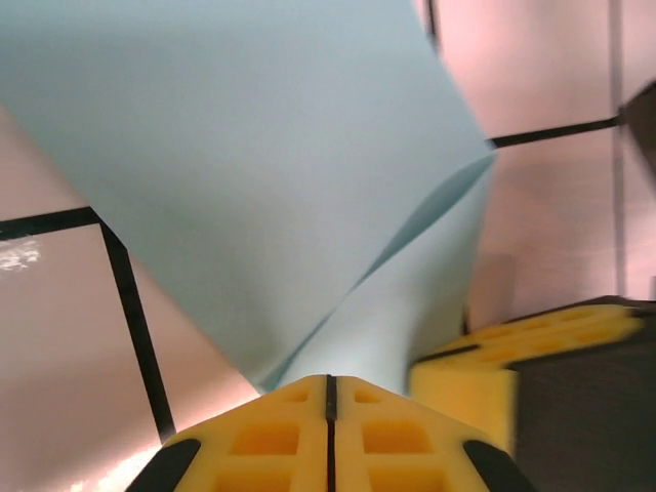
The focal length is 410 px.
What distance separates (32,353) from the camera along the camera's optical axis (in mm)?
86

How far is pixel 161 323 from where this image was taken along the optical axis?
97mm

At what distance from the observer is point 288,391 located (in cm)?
8.1

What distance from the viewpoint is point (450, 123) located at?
5.19 inches

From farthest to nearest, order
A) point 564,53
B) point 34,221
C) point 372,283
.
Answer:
point 564,53 > point 372,283 > point 34,221

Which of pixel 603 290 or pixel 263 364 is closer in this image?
pixel 263 364

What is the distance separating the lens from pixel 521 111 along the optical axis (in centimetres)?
14.7

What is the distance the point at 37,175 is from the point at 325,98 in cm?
7.1

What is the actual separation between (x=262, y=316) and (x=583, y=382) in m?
0.079

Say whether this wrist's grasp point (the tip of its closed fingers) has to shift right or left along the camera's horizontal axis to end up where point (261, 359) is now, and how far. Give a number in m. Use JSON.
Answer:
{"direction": "left", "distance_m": 0.019}

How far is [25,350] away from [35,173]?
1.46 inches

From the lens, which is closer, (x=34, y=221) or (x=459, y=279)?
(x=34, y=221)

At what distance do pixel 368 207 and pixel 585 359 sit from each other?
66mm

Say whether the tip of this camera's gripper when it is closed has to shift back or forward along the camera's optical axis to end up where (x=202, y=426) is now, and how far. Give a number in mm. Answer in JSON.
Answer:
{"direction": "back", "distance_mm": 25}

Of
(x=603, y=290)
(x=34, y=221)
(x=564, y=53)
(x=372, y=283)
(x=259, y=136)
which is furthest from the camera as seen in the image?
(x=603, y=290)

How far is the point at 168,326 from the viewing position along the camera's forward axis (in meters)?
0.098

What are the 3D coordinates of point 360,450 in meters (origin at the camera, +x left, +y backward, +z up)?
(-0.005, -0.062, -0.031)

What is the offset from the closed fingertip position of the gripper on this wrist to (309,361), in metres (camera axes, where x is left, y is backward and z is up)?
(0.006, -0.023, 0.002)

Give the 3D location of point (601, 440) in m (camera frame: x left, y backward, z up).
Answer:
(-0.063, -0.091, -0.044)

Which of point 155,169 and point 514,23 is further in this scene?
point 514,23

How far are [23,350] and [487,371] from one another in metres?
0.107

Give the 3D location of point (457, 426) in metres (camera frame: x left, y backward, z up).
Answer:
(-0.022, -0.068, -0.030)

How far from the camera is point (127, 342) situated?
94mm

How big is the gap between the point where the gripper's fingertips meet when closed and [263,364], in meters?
0.025

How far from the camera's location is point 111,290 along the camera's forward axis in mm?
91

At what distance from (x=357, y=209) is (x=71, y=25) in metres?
0.080

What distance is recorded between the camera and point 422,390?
0.415 feet
